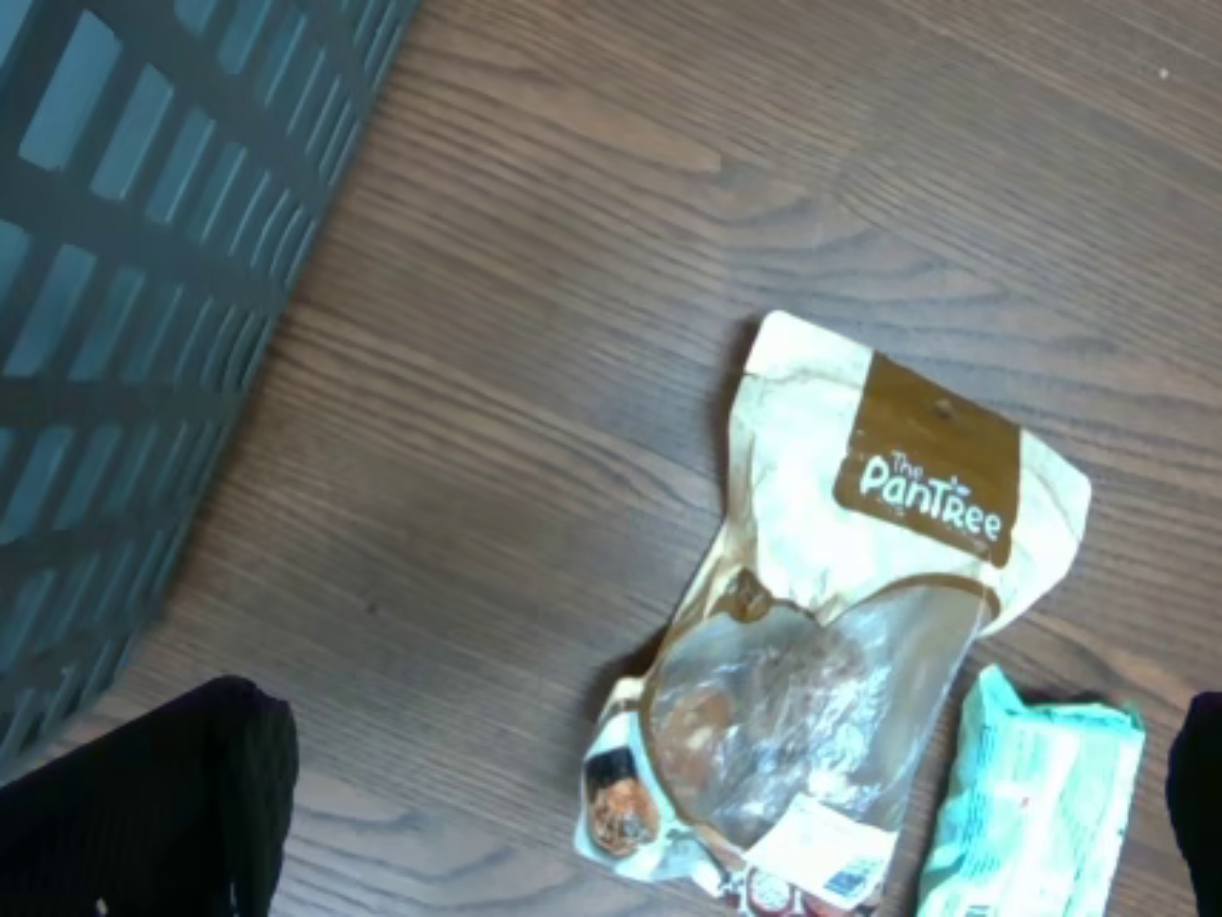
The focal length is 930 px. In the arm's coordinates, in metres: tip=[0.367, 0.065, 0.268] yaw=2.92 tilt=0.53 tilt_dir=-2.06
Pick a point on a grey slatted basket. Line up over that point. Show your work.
Grey slatted basket: at (103, 52)
Spot straight below the gripper: (618, 528)
Error right in the picture ≈ -0.100 m
Error up in the picture ≈ 0.099 m
Picture right, in the arm's axes = (cos(yaw), sin(yaw)) = (cos(2.92), sin(2.92)) = (-0.976, 0.220)
Picture up, in the arm's axes = (-sin(yaw), cos(yaw)) = (-0.220, -0.976)
Move = error right × picture right + error up × picture up = -0.100 × (-0.976, 0.220) + 0.099 × (-0.220, -0.976) = (0.076, -0.119) m
Target = tip + move = (0.367, 0.065) + (0.076, -0.119) = (0.443, -0.054) m
Distance to move = √(0.076² + (-0.119)²) = 0.141 m
Already lined up (within 0.02 m)? 0.141 ≥ 0.02, so no
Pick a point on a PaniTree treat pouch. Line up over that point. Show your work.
PaniTree treat pouch: at (907, 508)
Spot straight below the gripper: (618, 528)
Error right in the picture ≈ 0.101 m
Error up in the picture ≈ 0.010 m
Picture right, in the arm's axes = (cos(yaw), sin(yaw)) = (cos(2.92), sin(2.92)) = (-0.976, 0.220)
Picture up, in the arm's axes = (-sin(yaw), cos(yaw)) = (-0.220, -0.976)
Move = error right × picture right + error up × picture up = 0.101 × (-0.976, 0.220) + 0.010 × (-0.220, -0.976) = (-0.101, 0.012) m
Target = tip + move = (0.367, 0.065) + (-0.101, 0.012) = (0.266, 0.077) m
Distance to move = √((-0.101)² + 0.012²) = 0.102 m
Already lined up (within 0.02 m)? 0.102 ≥ 0.02, so no
